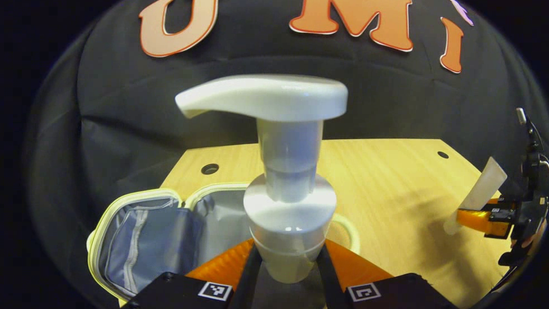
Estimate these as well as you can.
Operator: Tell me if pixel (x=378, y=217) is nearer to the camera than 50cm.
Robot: Yes
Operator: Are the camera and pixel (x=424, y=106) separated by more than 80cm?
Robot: No
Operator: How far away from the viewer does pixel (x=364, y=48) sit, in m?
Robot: 0.385
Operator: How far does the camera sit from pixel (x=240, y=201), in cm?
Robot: 34.6
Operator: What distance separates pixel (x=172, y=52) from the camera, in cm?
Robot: 37.7
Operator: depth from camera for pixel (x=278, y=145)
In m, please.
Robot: 0.065
